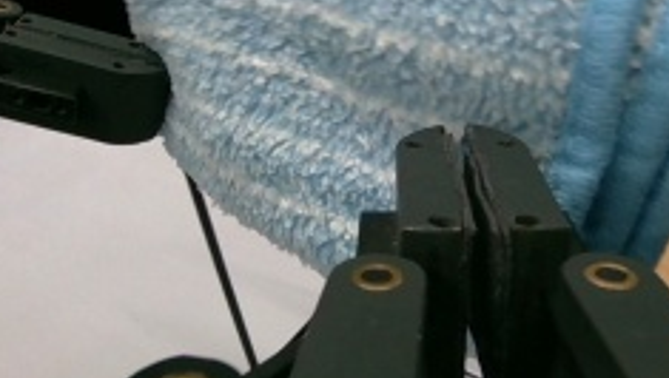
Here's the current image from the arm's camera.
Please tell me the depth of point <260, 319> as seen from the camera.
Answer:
Around 0.420m
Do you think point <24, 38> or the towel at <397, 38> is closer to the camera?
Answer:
The towel at <397, 38>
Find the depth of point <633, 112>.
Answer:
Around 0.115m
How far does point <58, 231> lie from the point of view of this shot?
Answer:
Around 0.529m
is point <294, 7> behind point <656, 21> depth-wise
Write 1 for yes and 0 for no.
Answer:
1
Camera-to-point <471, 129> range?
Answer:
Around 0.107m
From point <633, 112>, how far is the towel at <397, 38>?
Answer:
Around 0.051m
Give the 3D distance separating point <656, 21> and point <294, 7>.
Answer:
Around 0.078m
